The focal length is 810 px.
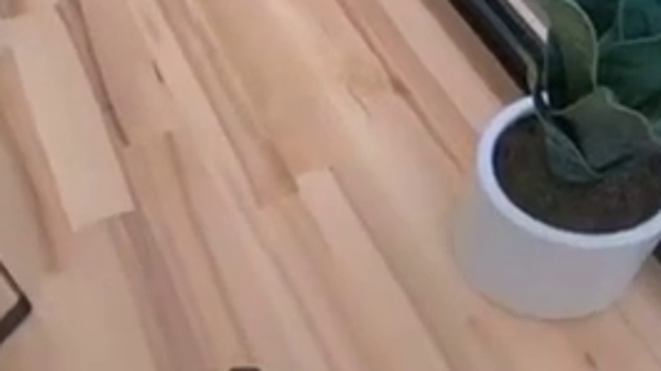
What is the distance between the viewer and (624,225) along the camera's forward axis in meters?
0.407

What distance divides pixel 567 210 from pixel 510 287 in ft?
0.174

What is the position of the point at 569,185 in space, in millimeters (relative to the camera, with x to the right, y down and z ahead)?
(110, 1, 419)

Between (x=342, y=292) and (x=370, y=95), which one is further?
(x=370, y=95)

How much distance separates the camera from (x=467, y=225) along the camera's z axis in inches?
17.59

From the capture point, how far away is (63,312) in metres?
0.443

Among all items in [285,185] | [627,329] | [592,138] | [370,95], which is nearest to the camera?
[592,138]

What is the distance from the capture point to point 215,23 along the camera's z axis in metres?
0.583

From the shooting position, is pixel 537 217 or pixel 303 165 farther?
pixel 303 165

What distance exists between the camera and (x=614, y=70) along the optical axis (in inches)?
14.13

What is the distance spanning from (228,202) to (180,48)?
0.138 metres

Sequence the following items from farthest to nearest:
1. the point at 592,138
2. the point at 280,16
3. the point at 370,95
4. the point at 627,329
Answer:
1. the point at 280,16
2. the point at 370,95
3. the point at 627,329
4. the point at 592,138

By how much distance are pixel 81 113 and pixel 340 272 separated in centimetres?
20.9

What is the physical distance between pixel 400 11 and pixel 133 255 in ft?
0.843

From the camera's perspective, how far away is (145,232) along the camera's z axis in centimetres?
47.7

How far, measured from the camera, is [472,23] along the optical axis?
22.78 inches

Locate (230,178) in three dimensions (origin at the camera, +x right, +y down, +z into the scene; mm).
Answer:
(-63, -5, 504)

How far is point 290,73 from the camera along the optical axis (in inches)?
21.89

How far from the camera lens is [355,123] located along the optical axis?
532 mm

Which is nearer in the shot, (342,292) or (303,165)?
(342,292)

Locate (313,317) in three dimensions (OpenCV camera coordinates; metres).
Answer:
(-0.010, 0.073, 0.449)

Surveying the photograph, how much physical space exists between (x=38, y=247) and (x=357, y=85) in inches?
9.09

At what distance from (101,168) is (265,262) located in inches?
5.03
